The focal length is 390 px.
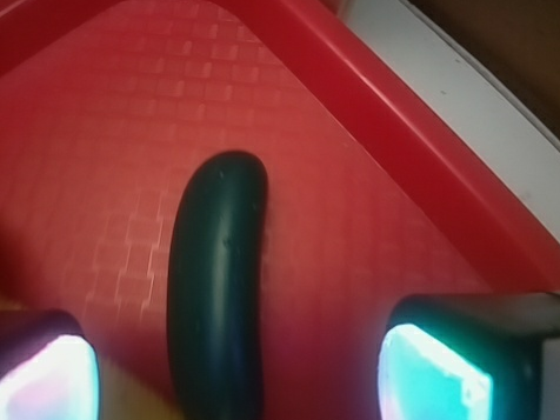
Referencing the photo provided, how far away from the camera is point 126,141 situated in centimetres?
12.3

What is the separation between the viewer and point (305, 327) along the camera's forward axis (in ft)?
0.382

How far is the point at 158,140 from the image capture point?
0.124 meters

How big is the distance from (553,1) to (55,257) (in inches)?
6.81

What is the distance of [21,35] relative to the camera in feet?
0.391

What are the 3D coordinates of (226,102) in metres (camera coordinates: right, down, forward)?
(-0.018, -0.037, 0.131)

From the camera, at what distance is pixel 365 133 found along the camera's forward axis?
0.130 meters

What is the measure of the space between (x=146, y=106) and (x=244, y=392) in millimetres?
93

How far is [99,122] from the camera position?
0.123m

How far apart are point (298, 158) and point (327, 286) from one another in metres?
0.042

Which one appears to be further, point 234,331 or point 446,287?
point 446,287

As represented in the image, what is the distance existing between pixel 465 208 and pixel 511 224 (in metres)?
0.013

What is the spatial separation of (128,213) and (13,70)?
0.232 ft

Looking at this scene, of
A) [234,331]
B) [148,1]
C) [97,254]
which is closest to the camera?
[234,331]

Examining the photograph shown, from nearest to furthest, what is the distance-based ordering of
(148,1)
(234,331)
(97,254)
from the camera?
(234,331) → (97,254) → (148,1)

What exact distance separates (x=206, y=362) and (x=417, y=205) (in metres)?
0.083

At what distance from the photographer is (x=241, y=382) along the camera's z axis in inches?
3.50

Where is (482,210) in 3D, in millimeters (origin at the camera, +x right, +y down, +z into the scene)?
(58, 0, 116)

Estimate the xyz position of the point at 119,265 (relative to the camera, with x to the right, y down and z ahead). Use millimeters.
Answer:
(-48, 17, 113)

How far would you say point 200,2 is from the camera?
0.140 metres

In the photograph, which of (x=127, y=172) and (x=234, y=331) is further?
(x=127, y=172)

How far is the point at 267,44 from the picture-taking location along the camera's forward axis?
0.137 meters

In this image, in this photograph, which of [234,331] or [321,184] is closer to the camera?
[234,331]
